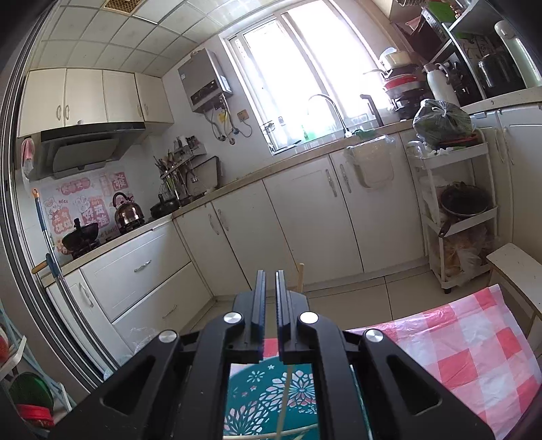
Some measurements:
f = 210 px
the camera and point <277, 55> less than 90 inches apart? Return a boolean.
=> true
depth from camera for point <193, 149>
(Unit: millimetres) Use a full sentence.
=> Measured from the camera, point <193, 149> is 1643 millimetres away.
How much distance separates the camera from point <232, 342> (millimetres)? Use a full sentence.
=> The distance from the camera to point <232, 342> is 70 millimetres.
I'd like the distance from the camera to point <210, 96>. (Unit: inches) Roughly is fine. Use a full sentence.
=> The range from the camera to point <210, 96> is 54 inches.
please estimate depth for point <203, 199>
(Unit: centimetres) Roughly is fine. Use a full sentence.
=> From the viewpoint of this photo, point <203, 199> is 125 centimetres away.
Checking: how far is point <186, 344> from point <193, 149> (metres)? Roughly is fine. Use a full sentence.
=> From point <186, 344> to point <193, 149> it is 1.85 metres.
